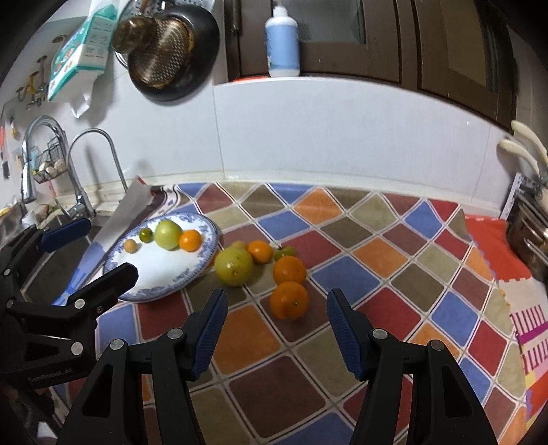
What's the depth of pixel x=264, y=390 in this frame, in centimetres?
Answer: 16.1 centimetres
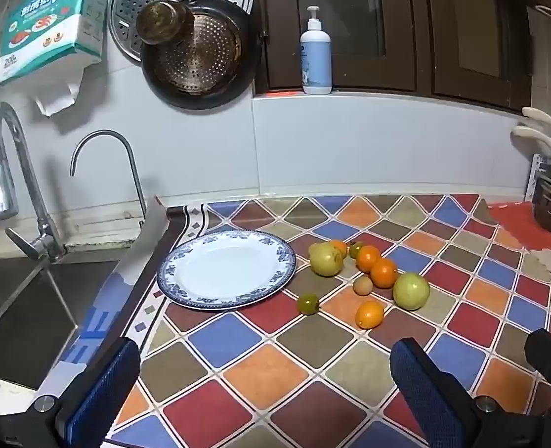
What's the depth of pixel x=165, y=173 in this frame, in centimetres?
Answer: 62.1 centimetres
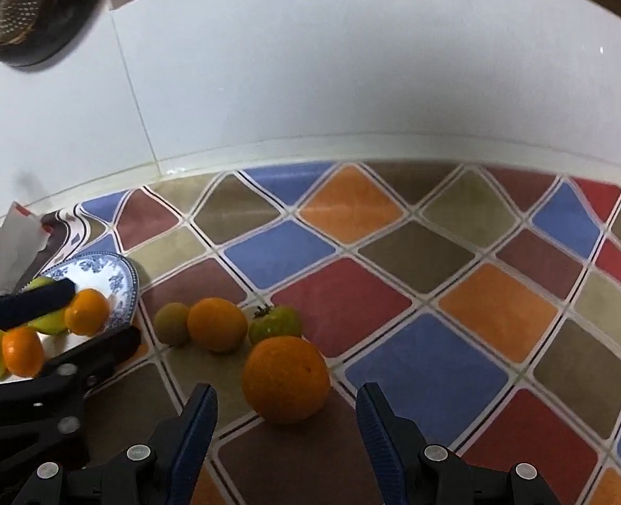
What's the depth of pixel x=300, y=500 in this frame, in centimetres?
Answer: 11.1 centimetres
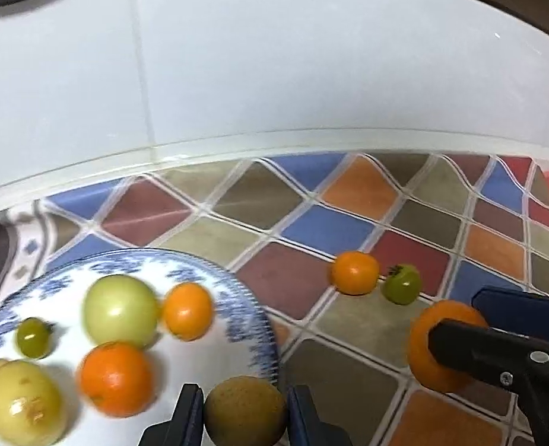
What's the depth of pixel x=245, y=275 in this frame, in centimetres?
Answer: 27.4 centimetres
